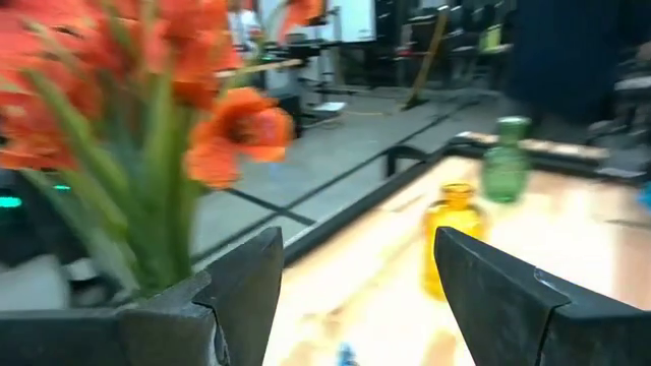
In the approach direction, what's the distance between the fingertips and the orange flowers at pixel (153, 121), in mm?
Around 49 millimetres to go.
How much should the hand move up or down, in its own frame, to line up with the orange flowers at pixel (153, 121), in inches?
The gripper should go 1.3 inches up.
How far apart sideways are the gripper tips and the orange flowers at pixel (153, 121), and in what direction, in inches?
Close to 3.5 inches left.
